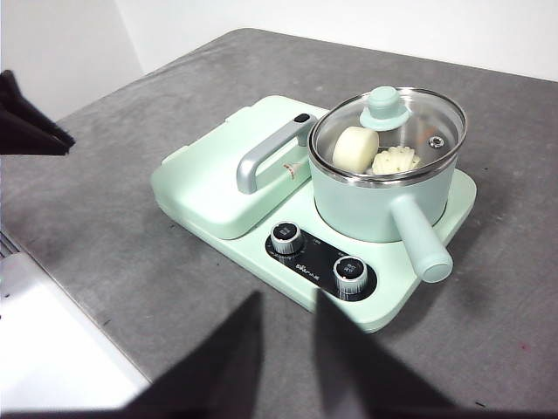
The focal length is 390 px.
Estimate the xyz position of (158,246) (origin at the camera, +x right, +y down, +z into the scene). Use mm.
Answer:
(-166, 51, 546)

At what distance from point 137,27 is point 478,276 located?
150.6cm

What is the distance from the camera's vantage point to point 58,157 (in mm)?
756

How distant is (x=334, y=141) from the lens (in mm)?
450

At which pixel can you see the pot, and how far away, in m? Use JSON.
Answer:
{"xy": [384, 205], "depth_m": 0.379}

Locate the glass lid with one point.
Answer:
(389, 114)

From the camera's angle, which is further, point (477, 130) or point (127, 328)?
point (477, 130)

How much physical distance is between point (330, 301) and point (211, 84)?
852mm

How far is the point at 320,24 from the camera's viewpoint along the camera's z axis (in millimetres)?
953

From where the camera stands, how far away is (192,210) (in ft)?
1.527

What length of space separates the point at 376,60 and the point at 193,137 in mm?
429

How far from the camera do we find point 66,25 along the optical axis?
1362 millimetres

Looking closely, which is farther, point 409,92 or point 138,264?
point 138,264

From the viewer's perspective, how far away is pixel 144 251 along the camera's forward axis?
0.543 metres

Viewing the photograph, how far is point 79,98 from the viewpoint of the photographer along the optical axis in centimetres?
149.9

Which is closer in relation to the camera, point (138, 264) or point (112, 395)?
point (112, 395)

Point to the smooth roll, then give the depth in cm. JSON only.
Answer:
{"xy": [355, 148], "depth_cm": 44.3}

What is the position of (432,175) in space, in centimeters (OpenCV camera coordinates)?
(14.4, -3.2, 36.7)

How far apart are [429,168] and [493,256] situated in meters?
0.169

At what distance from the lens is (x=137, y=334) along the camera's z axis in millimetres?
451
